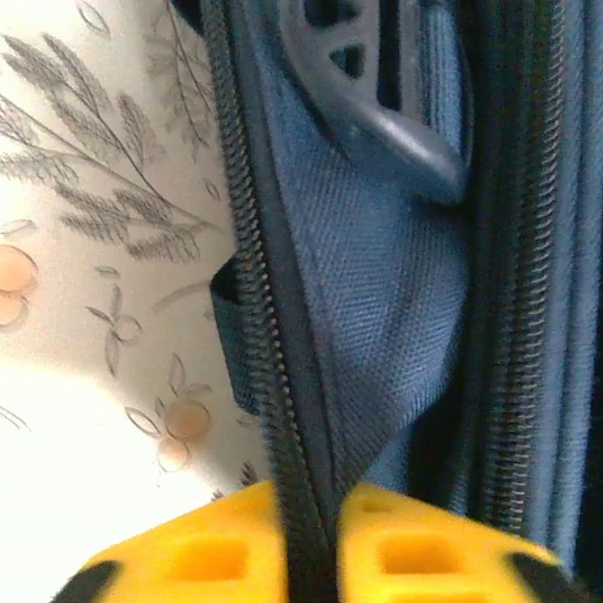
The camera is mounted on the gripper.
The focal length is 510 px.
(1) The distance from the gripper fingertips to the navy bag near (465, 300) is what, in cm?
Solution: Distance from the claw tips to the navy bag is estimated at 4.8 centimeters.
(2) What distance is the plastic buckle from the robot's fingertips, in cm?
Solution: Distance from the claw tips to the plastic buckle is estimated at 7.8 centimeters.
